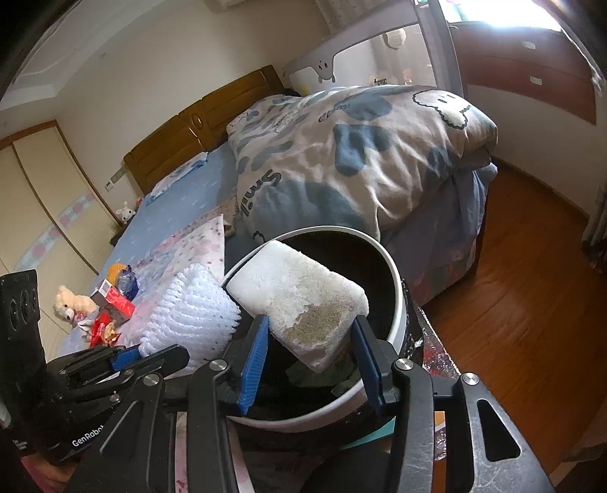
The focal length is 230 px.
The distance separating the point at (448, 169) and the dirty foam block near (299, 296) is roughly 368 mm.
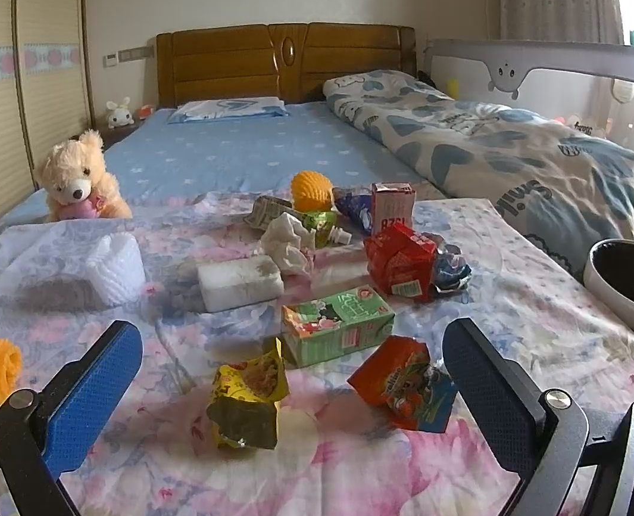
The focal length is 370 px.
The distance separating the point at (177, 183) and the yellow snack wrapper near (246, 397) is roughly 861 mm.
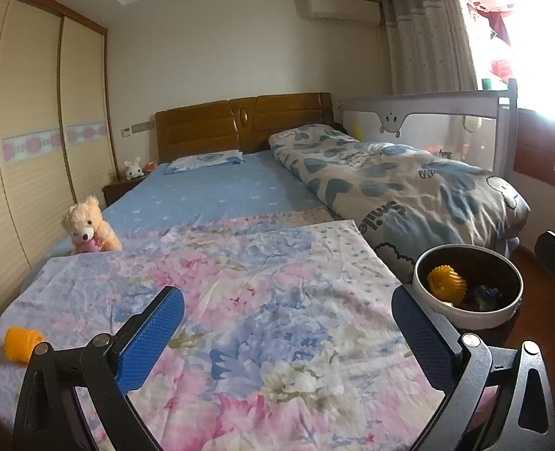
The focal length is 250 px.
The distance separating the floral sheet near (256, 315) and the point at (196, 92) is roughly 2440 mm.
